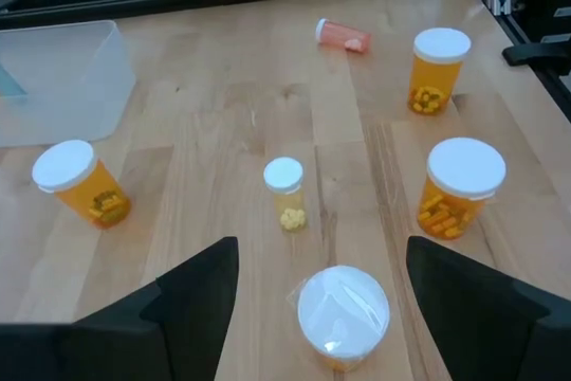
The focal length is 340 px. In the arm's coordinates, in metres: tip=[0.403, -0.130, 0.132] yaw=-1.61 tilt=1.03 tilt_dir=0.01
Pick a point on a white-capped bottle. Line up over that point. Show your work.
White-capped bottle: at (344, 310)
Spot straight below the gripper: (326, 324)
Error right in the image ≈ 0.009 m
Error up in the image ≈ 0.006 m
Image right, in the arm's axes = (cos(yaw), sin(yaw)) = (cos(-1.61), sin(-1.61)) = (-0.039, -0.999)
Image up, in the arm's axes = (-sin(yaw), cos(yaw)) = (0.999, -0.039)
Move = error right × image right + error up × image up = 0.009 × (-0.039, -0.999) + 0.006 × (0.999, -0.039) = (0.006, -0.009) m
Goal = tip + move = (0.403, -0.130) + (0.006, -0.009) = (0.409, -0.139) m
Length of the move = √(0.006² + (-0.009)²) = 0.011 m
Already lined up (within 0.02 m)? 0.011 < 0.02, so yes
